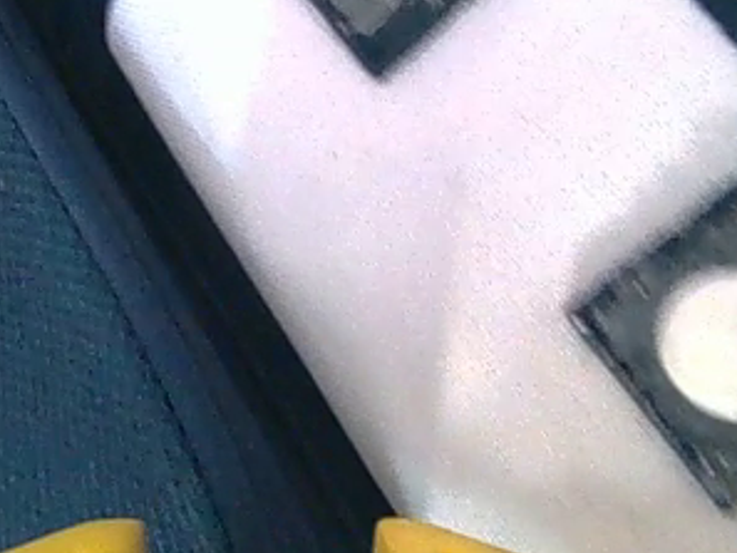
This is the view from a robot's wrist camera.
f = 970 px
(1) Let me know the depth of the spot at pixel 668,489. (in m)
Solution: 0.108 metres
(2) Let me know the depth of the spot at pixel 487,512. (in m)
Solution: 0.118 metres
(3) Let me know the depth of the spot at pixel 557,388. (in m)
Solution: 0.113 metres
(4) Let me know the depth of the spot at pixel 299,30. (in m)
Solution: 0.124 metres
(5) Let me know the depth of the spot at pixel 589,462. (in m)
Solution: 0.112 metres
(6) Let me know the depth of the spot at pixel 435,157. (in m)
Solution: 0.118 metres
